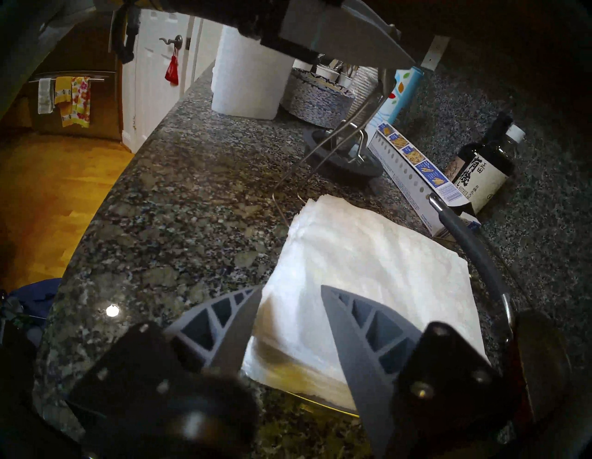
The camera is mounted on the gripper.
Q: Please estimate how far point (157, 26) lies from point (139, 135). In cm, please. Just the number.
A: 78.6
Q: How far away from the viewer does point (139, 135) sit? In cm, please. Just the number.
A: 149.4
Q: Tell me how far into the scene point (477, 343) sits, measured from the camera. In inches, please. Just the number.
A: 5.7
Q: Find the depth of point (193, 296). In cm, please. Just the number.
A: 15.8
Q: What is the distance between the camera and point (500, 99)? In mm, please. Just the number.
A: 376
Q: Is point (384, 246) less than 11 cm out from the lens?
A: no
